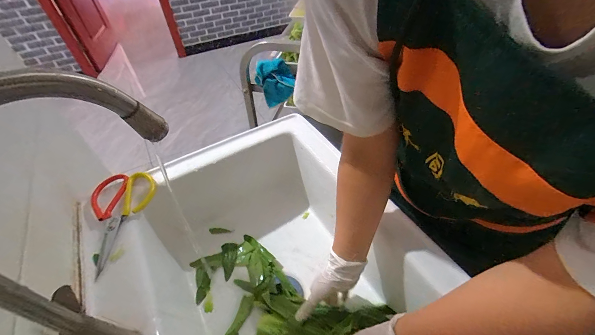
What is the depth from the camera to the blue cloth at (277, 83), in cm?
87.5
